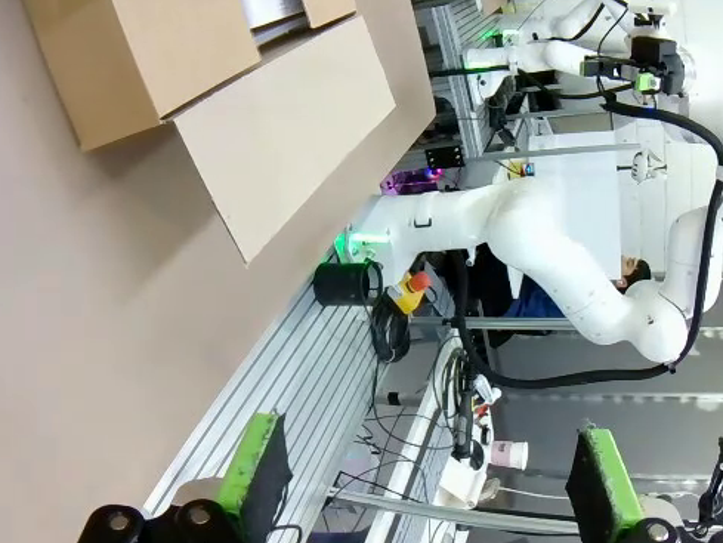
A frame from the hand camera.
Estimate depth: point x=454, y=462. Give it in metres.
Around 0.729 m.

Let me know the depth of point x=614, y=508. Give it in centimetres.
Maybe 9.7 cm.

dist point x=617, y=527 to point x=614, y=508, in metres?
Looks like 0.007 m.

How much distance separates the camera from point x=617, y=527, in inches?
3.6 in.

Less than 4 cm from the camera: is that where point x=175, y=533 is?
no

